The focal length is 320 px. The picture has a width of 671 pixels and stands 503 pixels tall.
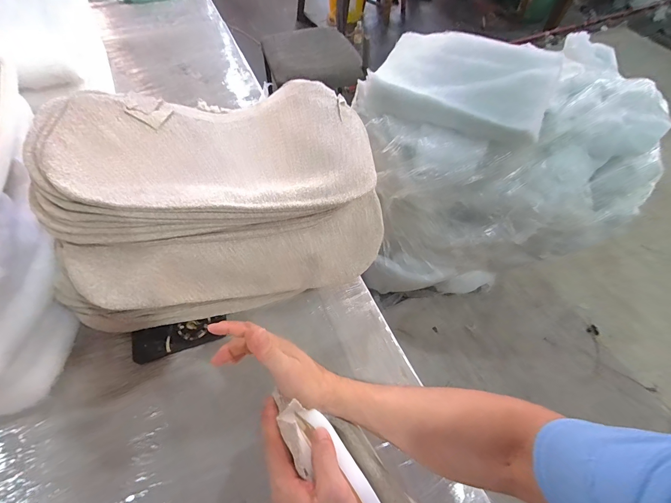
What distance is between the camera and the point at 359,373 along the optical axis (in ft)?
1.893

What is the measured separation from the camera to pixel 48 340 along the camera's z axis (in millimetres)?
533

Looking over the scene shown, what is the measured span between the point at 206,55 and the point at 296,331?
0.905 metres

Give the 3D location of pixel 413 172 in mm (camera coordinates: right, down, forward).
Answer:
(262, -266, 1063)

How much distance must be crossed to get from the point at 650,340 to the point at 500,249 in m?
1.007

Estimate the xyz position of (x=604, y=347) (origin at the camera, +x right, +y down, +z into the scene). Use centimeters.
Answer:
(120.7, 43.2, 141.9)

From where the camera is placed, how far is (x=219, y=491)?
1.608 ft

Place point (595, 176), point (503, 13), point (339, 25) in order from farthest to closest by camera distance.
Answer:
point (503, 13), point (339, 25), point (595, 176)

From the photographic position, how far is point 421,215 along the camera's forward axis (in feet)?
3.745

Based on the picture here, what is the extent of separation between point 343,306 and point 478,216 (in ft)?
2.364

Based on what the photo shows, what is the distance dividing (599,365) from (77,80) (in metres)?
2.042

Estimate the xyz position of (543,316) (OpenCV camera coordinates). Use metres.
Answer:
(0.979, 0.304, 1.488)

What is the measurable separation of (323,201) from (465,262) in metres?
0.908

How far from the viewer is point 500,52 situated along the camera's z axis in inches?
36.27

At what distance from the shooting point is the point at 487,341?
140.5 cm

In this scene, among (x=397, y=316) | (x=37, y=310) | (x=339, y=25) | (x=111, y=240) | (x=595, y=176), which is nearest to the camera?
(x=111, y=240)

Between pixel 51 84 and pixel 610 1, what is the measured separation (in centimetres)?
245.3

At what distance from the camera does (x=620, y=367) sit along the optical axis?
139.4 cm

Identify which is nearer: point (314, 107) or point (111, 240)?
point (111, 240)

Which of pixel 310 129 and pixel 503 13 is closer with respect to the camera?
pixel 310 129

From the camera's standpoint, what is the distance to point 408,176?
107.7 cm

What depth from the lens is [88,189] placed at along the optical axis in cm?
39.6

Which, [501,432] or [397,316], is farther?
[397,316]
